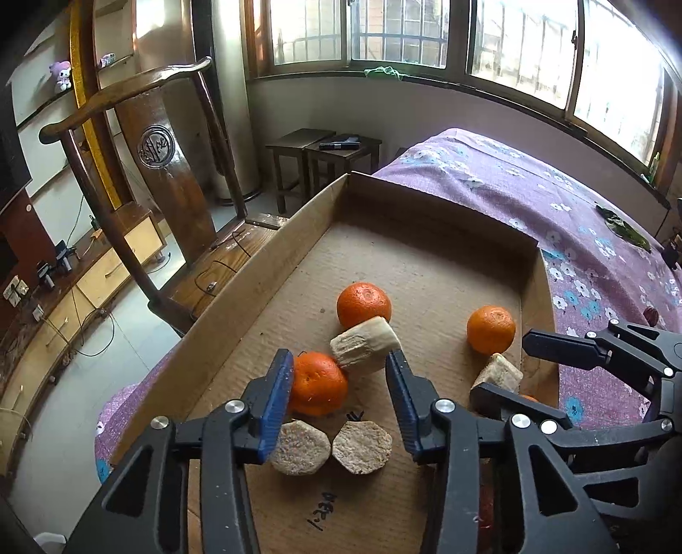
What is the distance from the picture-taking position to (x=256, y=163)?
1689mm

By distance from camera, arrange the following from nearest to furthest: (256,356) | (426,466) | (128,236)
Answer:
(426,466)
(256,356)
(128,236)

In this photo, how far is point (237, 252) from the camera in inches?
24.32

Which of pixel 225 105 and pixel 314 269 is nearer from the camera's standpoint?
pixel 314 269

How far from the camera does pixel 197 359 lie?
0.422 feet

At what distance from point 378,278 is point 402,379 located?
0.378 feet

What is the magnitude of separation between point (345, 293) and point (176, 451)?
0.12 m

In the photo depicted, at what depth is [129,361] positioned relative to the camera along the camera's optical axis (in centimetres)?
90.8

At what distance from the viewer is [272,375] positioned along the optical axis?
97mm

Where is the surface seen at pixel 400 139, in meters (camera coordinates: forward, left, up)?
(1.235, -0.326, 0.799)

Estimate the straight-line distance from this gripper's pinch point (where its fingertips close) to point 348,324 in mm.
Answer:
26

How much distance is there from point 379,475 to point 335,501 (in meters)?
0.03

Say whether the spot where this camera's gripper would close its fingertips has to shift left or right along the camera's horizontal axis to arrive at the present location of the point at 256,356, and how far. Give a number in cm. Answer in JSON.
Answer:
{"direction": "left", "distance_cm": 5.3}

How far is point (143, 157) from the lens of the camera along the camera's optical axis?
1.287 ft

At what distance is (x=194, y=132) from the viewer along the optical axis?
1.32m

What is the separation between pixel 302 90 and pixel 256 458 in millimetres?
1742

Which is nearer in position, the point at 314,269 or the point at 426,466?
the point at 426,466

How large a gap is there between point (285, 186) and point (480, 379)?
1.58 m

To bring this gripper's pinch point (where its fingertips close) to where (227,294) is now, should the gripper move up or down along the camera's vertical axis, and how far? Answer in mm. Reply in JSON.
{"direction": "up", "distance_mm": 31}

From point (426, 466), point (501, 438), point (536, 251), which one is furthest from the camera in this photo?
point (536, 251)

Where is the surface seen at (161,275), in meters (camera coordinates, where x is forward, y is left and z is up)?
(1.281, 1.049, 0.070)

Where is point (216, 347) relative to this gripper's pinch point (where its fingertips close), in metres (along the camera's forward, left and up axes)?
(0.011, 0.074, -0.001)

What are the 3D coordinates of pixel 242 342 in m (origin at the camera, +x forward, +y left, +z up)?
(0.161, 0.064, -0.036)

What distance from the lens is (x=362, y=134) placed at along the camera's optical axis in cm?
132.3

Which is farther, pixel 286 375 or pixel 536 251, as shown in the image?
pixel 536 251

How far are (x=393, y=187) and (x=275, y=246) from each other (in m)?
0.13

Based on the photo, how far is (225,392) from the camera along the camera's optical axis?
0.452 ft
